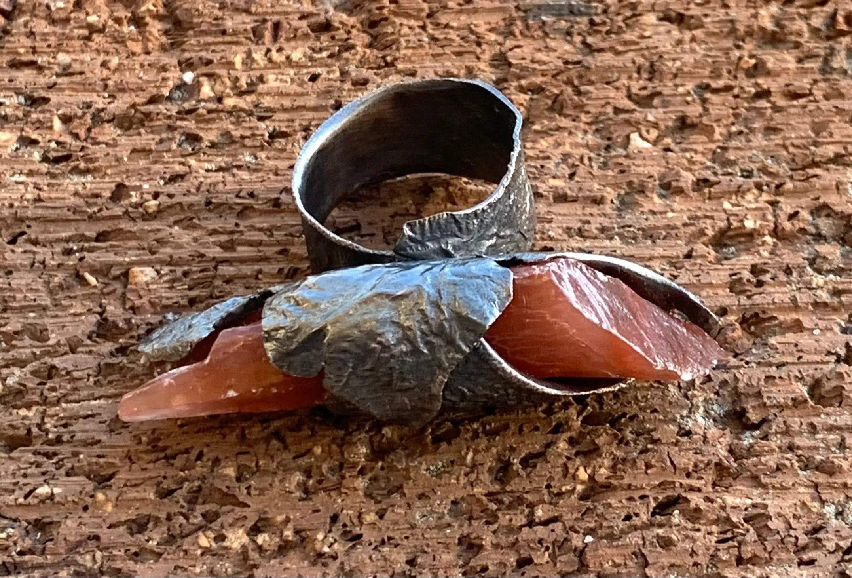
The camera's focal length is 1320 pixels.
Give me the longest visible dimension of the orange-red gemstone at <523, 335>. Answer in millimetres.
45 mm
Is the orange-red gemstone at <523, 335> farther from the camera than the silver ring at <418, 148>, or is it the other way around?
the silver ring
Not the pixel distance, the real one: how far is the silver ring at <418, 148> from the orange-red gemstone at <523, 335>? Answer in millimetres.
30 mm
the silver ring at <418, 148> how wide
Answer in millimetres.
21 mm
